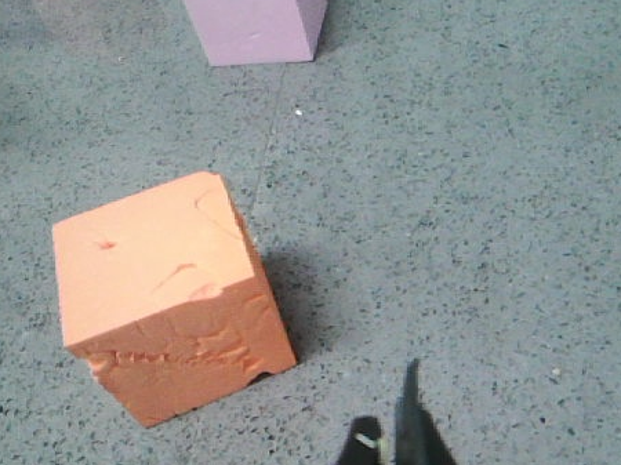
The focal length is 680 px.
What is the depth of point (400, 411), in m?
0.115
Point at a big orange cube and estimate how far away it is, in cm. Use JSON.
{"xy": [169, 311], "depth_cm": 22.0}
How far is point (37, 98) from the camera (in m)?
0.409
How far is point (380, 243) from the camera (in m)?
0.302
